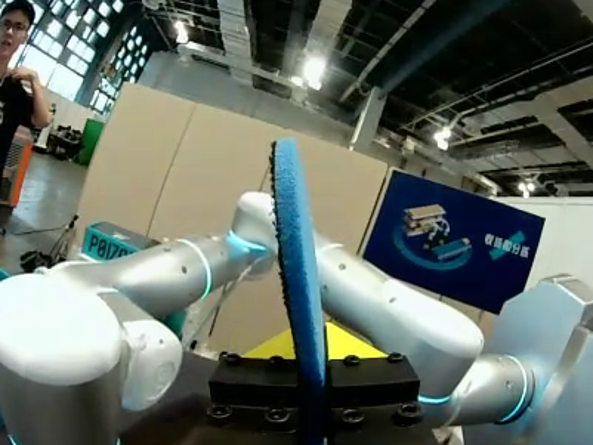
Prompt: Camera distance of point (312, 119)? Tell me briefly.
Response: Seen from the camera, point (312, 119) lies at a depth of 337.7 in.

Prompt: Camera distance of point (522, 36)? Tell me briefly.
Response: Seen from the camera, point (522, 36) lies at a depth of 150.1 in.

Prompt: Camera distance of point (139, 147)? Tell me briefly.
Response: Seen from the camera, point (139, 147) lies at a depth of 88.3 in.

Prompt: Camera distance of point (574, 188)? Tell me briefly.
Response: Seen from the camera, point (574, 188) lies at a depth of 249.6 in.

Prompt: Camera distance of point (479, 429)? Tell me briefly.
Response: Seen from the camera, point (479, 429) lies at a depth of 16.5 in.

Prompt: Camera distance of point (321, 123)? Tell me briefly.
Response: Seen from the camera, point (321, 123) lies at a depth of 338.0 in.

